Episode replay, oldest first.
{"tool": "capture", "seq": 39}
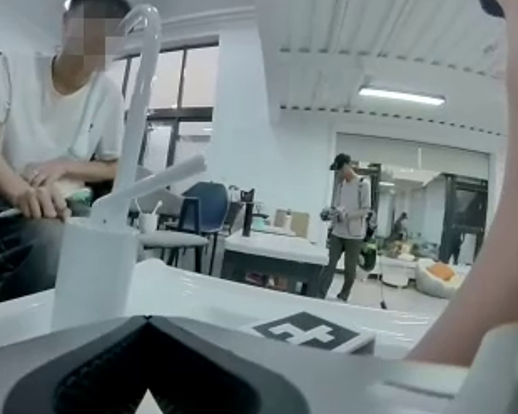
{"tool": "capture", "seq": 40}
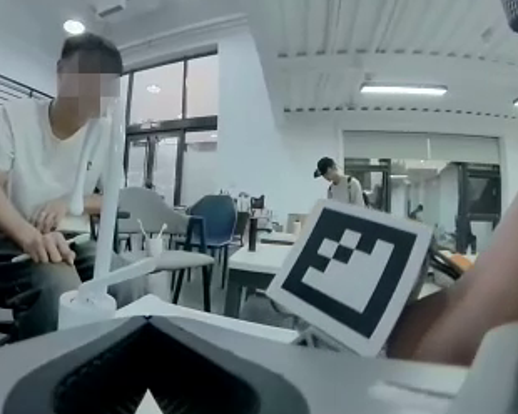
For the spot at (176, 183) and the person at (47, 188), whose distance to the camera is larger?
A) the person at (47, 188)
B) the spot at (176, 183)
B) the spot at (176, 183)
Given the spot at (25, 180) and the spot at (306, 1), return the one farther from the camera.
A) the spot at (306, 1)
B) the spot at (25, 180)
A) the spot at (306, 1)
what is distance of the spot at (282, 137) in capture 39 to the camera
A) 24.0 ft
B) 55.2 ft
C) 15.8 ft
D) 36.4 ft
C) 15.8 ft
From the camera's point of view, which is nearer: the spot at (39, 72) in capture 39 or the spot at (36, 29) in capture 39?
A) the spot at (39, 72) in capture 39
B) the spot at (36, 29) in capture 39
A) the spot at (39, 72) in capture 39
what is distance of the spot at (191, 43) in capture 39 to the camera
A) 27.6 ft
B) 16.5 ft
B) 16.5 ft
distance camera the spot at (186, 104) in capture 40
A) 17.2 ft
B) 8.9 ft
A) 17.2 ft
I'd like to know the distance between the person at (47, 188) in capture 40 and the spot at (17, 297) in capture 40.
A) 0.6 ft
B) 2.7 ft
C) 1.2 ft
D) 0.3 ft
C) 1.2 ft
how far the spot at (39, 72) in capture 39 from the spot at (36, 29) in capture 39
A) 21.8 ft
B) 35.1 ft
A) 21.8 ft
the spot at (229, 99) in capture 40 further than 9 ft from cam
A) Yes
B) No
A) Yes
